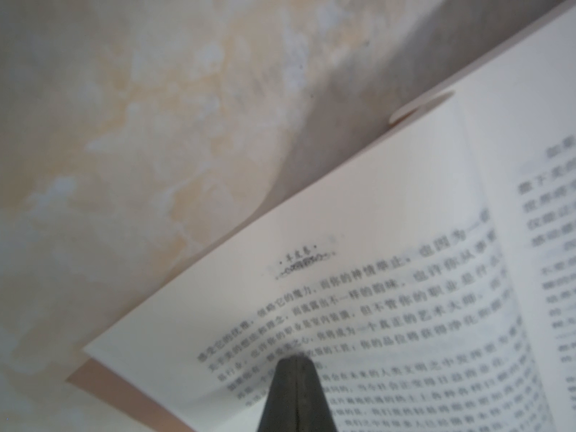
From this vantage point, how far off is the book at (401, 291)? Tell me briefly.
The book at (401, 291) appears at a camera distance of 74 millimetres.

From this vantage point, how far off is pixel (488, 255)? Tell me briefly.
Pixel (488, 255) appears at a camera distance of 70 millimetres.

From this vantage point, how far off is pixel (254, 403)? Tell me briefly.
Pixel (254, 403) appears at a camera distance of 93 millimetres.

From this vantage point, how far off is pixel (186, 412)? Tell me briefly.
Pixel (186, 412) appears at a camera distance of 92 millimetres.

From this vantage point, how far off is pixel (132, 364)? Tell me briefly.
Pixel (132, 364) appears at a camera distance of 83 millimetres.

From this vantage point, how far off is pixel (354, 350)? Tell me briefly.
Pixel (354, 350) appears at a camera distance of 82 millimetres.

